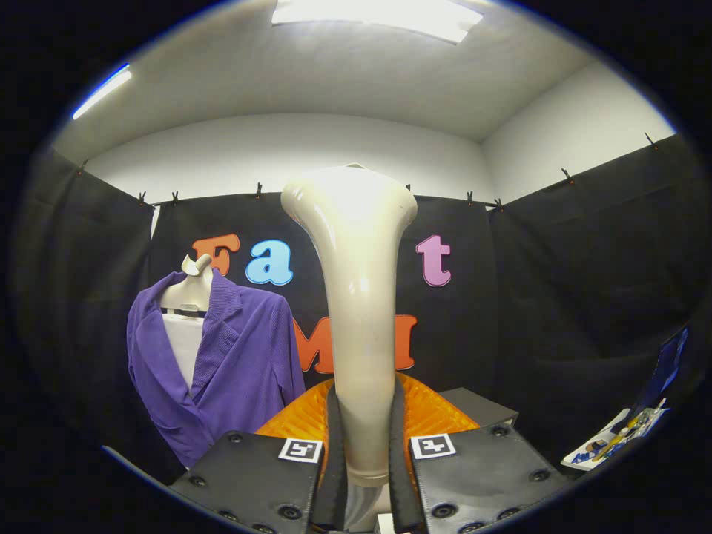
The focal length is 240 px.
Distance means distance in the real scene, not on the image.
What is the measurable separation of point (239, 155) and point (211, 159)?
0.777ft

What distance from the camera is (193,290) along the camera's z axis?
0.469 metres

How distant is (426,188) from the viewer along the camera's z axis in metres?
1.564

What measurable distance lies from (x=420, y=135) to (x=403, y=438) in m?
2.177

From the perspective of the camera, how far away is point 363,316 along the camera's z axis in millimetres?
112

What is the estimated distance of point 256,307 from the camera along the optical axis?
0.474 meters

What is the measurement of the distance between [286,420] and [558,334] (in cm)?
130.1

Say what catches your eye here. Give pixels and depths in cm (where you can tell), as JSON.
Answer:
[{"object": "purple jacket", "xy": [235, 363], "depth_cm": 41.9}, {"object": "mannequin", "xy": [189, 293], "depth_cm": 46.6}, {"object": "garment steamer", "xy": [355, 311], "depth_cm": 11.3}, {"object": "lit white ceiling", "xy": [346, 81]}]

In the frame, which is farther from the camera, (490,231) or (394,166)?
(394,166)

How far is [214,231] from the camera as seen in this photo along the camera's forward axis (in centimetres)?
116.3

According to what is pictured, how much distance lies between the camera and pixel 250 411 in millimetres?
383

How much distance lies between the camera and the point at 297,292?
1109 mm

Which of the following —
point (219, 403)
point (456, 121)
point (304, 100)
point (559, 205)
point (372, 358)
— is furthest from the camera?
point (456, 121)

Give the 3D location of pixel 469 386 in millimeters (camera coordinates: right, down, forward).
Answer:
(626, 753, 1085)

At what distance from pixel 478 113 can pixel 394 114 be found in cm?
75.3

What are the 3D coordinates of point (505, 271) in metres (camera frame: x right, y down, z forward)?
(0.855, 0.019, 1.208)

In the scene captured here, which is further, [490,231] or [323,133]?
[323,133]

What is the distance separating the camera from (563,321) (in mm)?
825
